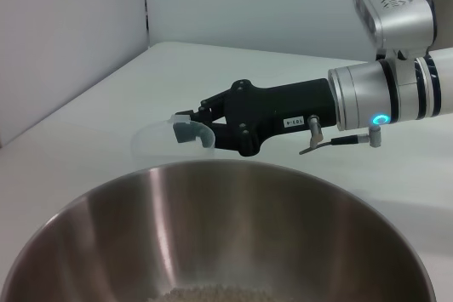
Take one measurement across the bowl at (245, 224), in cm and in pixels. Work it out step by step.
Actual span ≈ 21.0 cm
Opposite edges: (34, 235), (400, 235)
Span in pixels = 400 - 34 = 366 px
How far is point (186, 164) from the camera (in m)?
0.372
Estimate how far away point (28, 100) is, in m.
0.609
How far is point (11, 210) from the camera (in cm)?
47.4
